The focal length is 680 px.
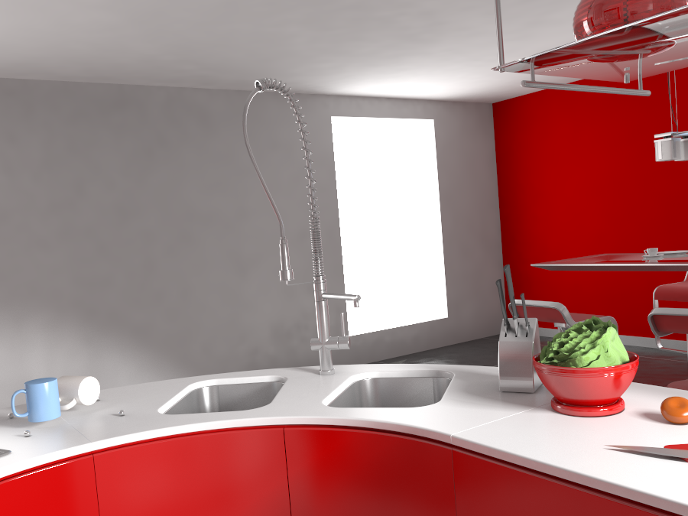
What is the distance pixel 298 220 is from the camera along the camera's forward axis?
6207mm

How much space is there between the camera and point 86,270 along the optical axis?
5137mm

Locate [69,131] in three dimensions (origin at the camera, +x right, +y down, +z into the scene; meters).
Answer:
(-2.06, -0.95, 5.08)

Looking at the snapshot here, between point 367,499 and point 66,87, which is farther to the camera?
point 66,87

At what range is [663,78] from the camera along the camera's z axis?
19.8 ft

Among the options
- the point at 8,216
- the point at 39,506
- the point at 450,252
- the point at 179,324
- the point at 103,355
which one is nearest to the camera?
the point at 39,506

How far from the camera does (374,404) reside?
2117 mm

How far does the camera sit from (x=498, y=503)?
1.33m

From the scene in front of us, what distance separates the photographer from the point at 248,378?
218 centimetres

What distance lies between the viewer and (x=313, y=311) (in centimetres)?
629

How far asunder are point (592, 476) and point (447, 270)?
6148 mm

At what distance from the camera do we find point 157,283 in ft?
17.9

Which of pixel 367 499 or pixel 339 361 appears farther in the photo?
pixel 339 361

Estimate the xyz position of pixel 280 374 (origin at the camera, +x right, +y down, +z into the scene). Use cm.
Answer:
(-21, 38, 219)

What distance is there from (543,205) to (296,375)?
561 cm

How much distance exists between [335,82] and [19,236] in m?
2.84

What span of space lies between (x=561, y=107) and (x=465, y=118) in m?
1.01

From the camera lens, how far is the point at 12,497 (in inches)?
57.4

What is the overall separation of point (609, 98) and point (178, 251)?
4.24 m

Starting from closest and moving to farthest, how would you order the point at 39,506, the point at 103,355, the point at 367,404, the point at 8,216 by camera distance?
the point at 39,506 < the point at 367,404 < the point at 8,216 < the point at 103,355

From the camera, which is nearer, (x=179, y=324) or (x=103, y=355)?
(x=103, y=355)

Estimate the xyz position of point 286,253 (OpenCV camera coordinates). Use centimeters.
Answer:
(-17, -1, 205)

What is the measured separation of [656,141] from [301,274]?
3.26 meters
